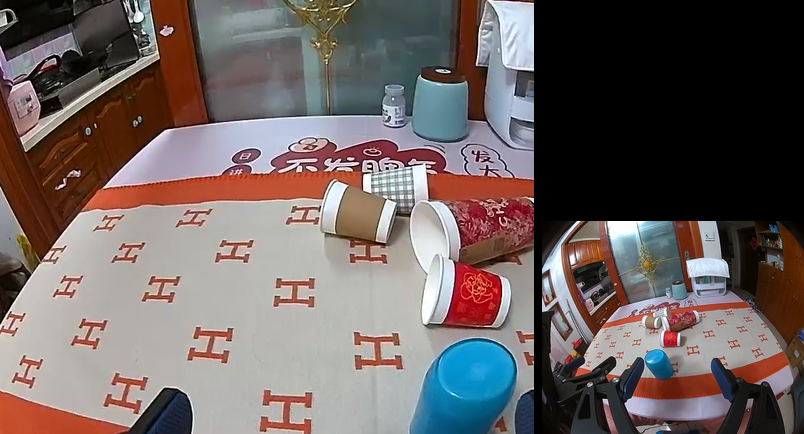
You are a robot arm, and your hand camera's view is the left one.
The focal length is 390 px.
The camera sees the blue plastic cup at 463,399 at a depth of 7.8 inches.
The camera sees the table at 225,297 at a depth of 17.6 inches.
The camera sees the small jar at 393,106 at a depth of 29.8 inches.
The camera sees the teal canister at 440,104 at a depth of 26.0 inches.
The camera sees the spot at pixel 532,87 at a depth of 23.0 inches.
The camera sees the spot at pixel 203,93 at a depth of 37.5 inches.
